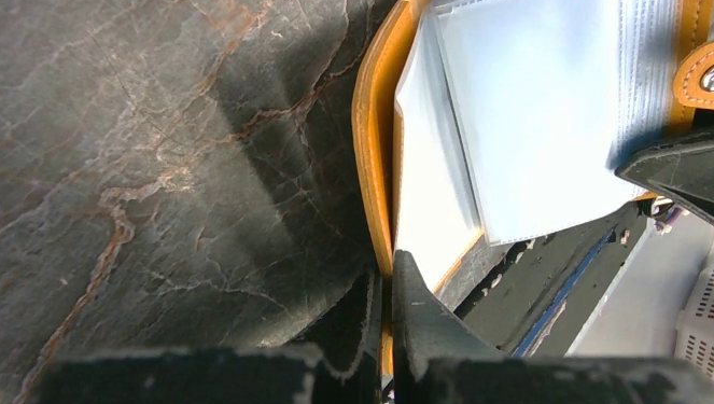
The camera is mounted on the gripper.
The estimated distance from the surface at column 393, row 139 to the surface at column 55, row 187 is 7 cm.
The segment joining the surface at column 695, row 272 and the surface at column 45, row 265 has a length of 75 cm.
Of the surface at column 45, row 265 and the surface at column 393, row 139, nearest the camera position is the surface at column 45, row 265.
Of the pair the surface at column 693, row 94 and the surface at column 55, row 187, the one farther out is the surface at column 693, row 94.
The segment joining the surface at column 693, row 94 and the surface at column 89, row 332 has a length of 17 cm.
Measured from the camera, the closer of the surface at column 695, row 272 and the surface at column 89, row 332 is the surface at column 89, row 332.
